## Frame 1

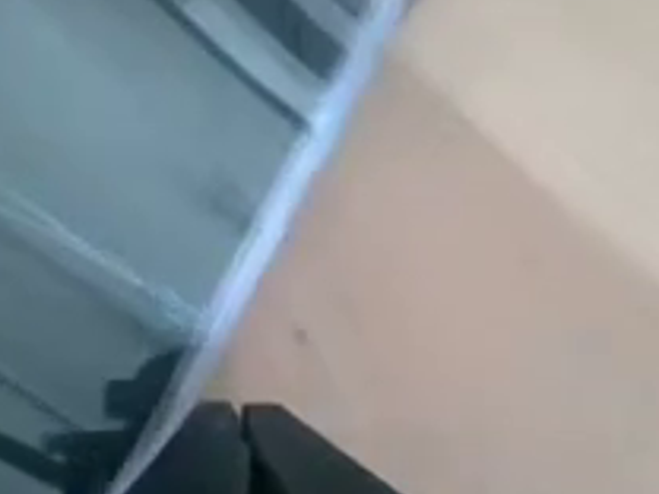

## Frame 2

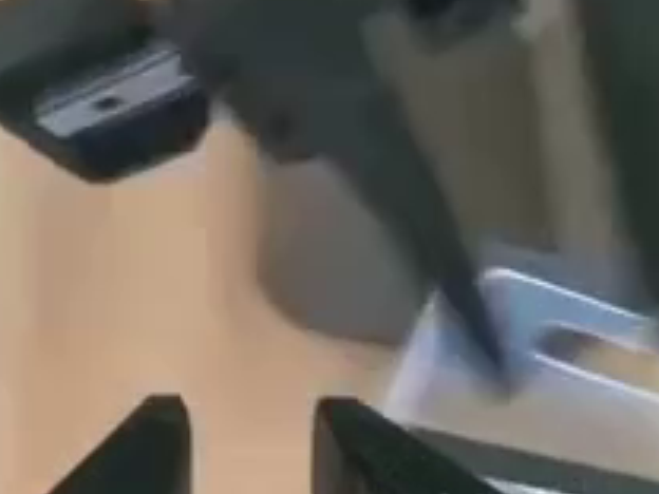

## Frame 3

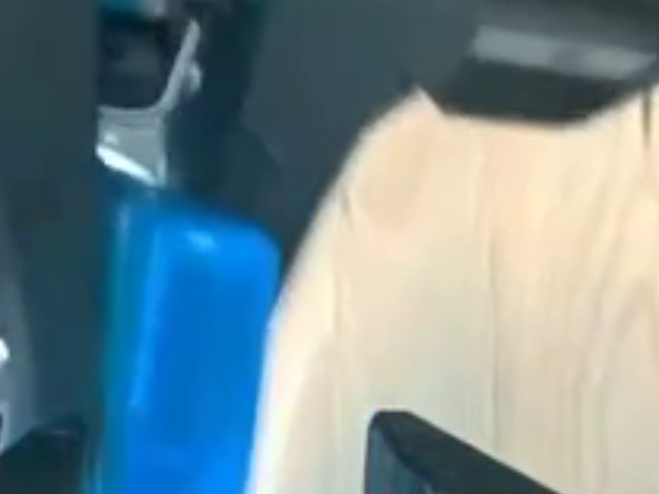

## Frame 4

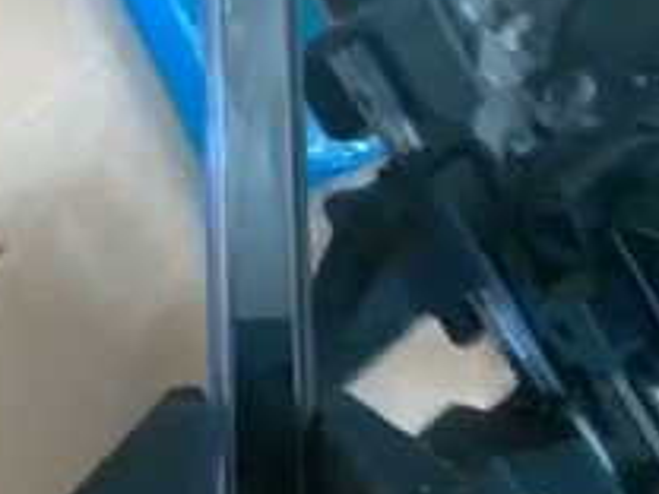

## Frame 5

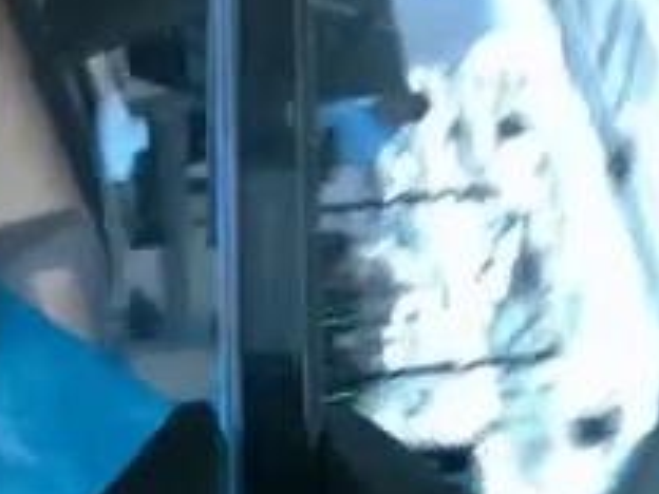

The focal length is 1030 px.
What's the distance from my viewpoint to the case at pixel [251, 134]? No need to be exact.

10 cm

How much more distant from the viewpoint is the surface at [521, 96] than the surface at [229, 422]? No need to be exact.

338 cm

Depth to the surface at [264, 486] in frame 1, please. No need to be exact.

9 cm

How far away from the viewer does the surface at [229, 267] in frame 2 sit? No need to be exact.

36 cm

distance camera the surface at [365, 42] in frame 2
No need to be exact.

18 cm

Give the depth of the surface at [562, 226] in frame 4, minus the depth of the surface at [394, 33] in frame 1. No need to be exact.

14 cm

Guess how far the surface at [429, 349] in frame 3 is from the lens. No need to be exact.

28 cm

